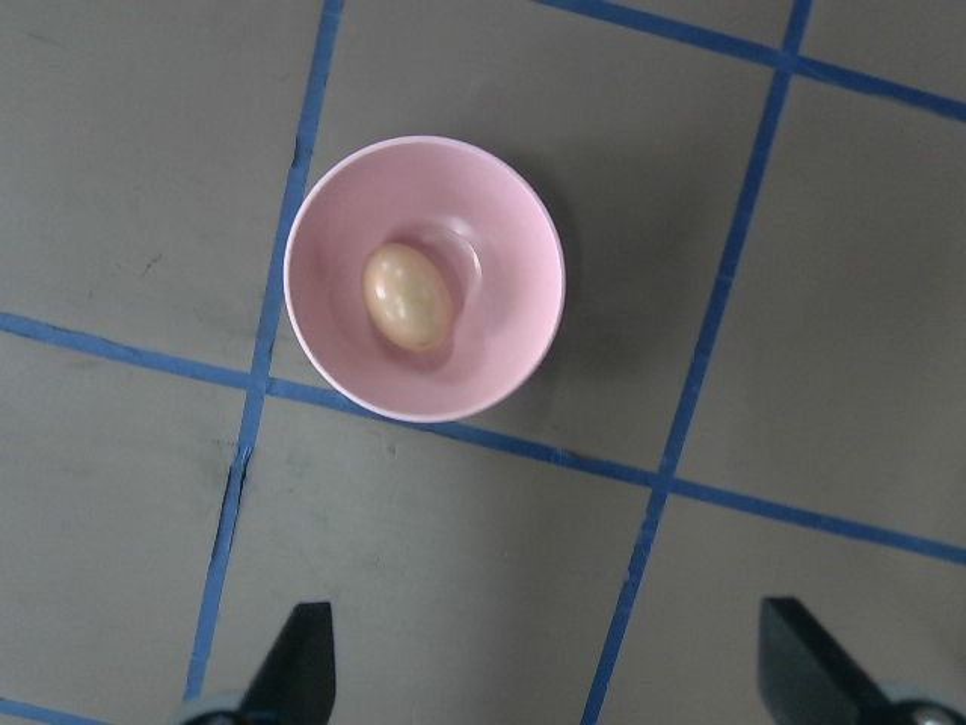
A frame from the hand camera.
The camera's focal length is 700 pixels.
The gripper tips — how far from the egg at column 403, row 287? (in m) Format: JSON
Answer:
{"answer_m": 0.230}
